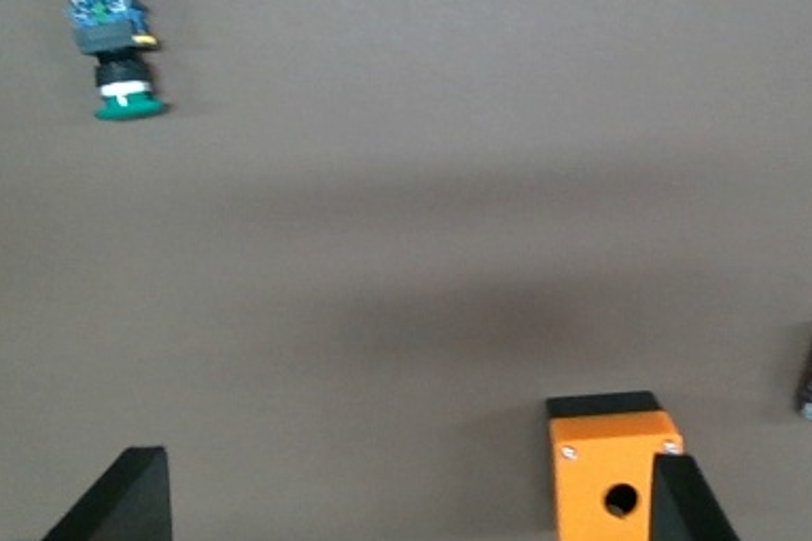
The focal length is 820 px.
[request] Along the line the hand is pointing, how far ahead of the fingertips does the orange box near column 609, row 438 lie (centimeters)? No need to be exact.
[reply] 30 centimeters in the pointing direction.
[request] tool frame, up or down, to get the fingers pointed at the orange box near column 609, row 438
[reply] You'd move down.
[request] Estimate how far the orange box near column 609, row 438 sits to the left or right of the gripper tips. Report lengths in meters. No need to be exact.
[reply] About 0.09 meters right, I think.
